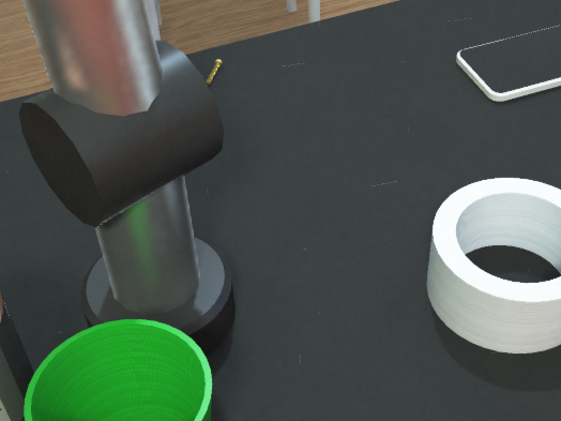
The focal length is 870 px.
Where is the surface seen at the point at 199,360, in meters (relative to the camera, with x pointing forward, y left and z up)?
(0.401, 0.037, -0.069)

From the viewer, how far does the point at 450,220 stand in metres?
0.527

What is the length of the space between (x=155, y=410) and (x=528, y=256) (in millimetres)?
265

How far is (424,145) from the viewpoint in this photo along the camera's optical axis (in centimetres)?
65.3

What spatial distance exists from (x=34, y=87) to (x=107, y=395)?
77.14 inches

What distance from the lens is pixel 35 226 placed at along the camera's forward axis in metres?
0.607

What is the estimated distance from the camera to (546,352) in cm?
51.1

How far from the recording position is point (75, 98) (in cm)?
40.3

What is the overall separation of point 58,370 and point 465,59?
0.446 metres

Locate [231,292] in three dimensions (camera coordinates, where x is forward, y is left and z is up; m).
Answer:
(0.521, 0.029, -0.049)

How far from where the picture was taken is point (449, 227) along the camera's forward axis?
1.714ft

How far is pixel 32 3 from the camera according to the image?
38.0cm

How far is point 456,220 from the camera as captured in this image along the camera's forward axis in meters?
0.527

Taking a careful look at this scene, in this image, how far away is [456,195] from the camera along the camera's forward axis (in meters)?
0.542

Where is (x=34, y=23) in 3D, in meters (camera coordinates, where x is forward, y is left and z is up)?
(0.388, 0.106, 0.081)
